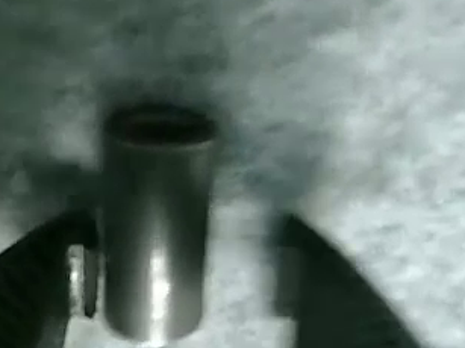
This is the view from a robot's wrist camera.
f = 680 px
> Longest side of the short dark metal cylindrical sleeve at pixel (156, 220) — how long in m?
about 0.039 m
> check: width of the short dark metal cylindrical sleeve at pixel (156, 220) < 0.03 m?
yes
